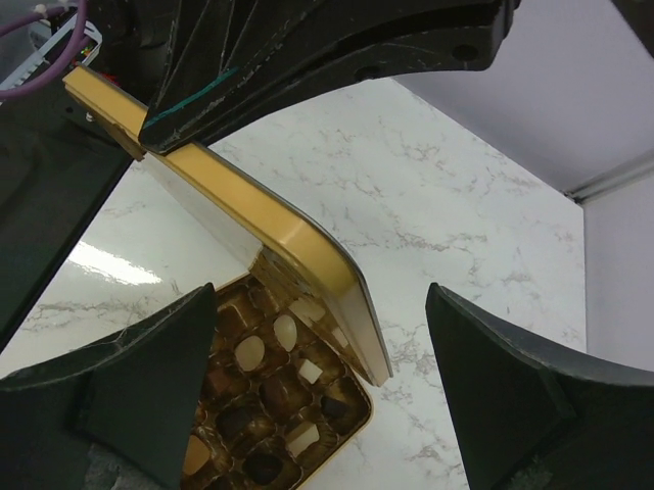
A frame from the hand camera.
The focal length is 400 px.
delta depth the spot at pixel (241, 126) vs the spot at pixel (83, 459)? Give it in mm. 73
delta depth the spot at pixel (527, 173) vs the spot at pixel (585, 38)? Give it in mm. 149
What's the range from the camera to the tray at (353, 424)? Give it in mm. 374
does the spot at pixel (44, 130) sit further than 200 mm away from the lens Yes.
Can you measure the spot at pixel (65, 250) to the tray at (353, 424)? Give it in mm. 310
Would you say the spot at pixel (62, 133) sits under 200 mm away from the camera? No.
